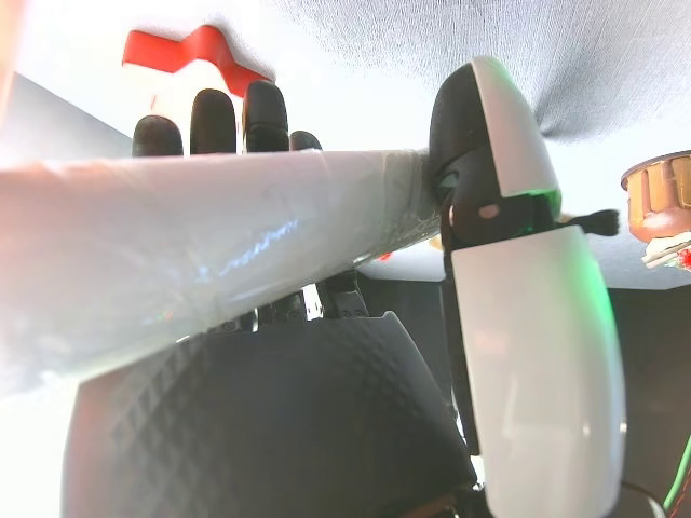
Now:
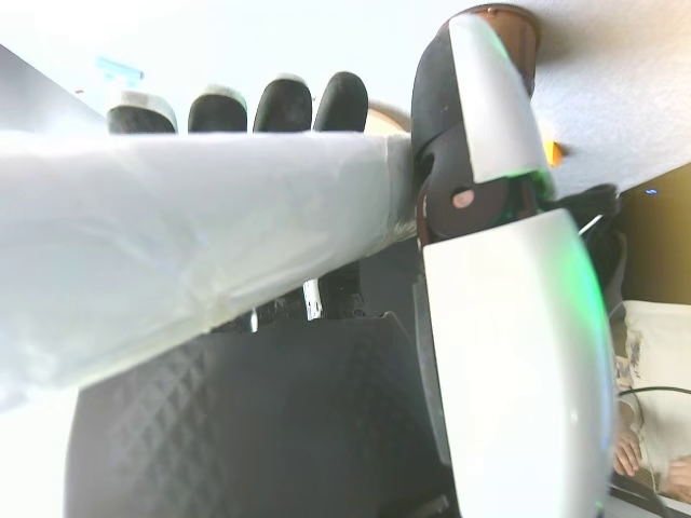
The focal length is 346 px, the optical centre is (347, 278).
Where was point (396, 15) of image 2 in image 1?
[578, 169]
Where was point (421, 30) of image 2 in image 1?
[600, 175]
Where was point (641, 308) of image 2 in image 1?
out of view
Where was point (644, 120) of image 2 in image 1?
out of view
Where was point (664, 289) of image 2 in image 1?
out of view
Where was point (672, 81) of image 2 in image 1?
out of view
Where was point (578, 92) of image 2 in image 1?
out of view
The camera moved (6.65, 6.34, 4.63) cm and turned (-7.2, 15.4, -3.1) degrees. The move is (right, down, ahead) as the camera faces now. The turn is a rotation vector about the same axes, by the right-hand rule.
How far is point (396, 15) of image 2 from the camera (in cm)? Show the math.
Match in image 1: (578, 169)
Lens distortion: too large to triangulate
Depth by eye ≈ 20.4 cm
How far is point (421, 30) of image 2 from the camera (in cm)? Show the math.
Match in image 1: (600, 175)
Lens distortion: too large to triangulate
Depth by eye ≈ 21.3 cm
